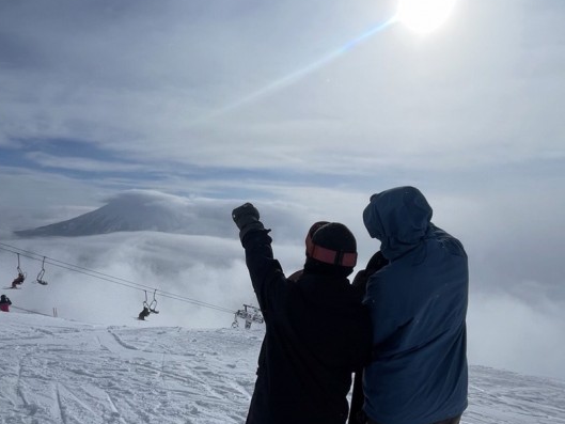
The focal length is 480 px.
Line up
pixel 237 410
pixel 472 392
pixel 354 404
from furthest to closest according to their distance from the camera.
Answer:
pixel 472 392 > pixel 237 410 > pixel 354 404

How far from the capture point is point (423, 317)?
2.52 metres

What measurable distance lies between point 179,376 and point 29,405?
7.54ft

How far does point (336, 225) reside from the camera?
102 inches

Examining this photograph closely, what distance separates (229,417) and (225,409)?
10.3 inches

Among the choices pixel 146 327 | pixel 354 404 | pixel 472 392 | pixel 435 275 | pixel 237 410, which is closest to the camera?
pixel 435 275

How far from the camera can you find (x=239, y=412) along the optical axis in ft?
18.7

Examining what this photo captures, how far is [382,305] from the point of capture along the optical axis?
256 centimetres

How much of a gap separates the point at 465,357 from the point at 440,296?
454 millimetres

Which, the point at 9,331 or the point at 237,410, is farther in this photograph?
the point at 9,331

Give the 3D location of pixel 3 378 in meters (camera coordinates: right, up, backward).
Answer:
(-3.75, -2.26, -6.06)

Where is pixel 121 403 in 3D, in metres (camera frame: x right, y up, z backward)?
(-2.00, -2.38, -5.67)

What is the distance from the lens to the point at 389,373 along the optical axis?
2596 millimetres

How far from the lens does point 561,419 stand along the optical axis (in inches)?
268

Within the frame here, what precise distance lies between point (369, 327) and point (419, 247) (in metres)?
0.50

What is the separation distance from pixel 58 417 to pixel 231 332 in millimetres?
6088

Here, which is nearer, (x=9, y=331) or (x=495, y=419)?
(x=495, y=419)

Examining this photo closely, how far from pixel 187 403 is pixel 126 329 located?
213 inches

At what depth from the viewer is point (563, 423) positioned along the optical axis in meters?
6.62

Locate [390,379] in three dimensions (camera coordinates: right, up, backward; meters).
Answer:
(0.57, -0.91, -2.59)

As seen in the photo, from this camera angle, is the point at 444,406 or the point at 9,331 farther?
the point at 9,331

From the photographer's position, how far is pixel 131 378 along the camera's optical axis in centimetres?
673

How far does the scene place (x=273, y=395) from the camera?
2.53 meters
